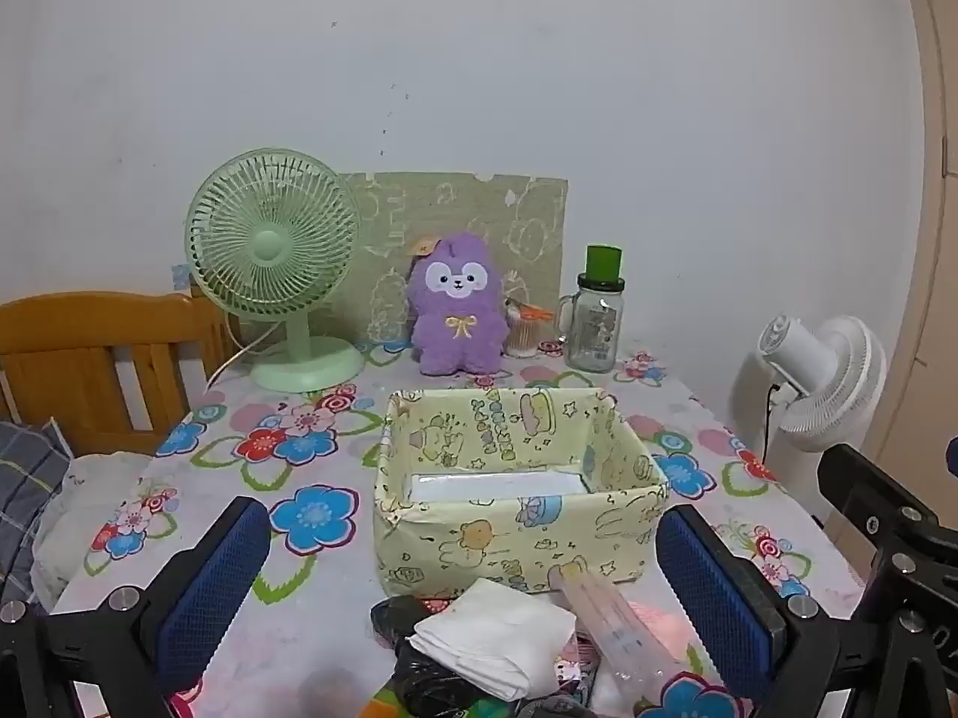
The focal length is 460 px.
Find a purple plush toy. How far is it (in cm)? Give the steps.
Pixel: (454, 289)
Endpoints: (414, 308), (501, 301)
Span in pixels = √((501 - 414)² + (308 - 301)²) = 87 px
Real span ≈ 12.8 cm
Depth = focal length × real span / span in pixels = 460 × 12.8 / 87 = 67.7 cm
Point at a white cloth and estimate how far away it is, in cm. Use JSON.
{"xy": [500, 638], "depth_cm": 21.3}
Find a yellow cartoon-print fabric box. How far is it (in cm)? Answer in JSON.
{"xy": [433, 546], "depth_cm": 27.3}
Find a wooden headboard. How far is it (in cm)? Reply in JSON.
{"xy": [86, 326], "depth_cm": 67.1}
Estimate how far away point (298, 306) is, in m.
0.548
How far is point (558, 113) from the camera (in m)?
0.658
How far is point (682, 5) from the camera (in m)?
0.571
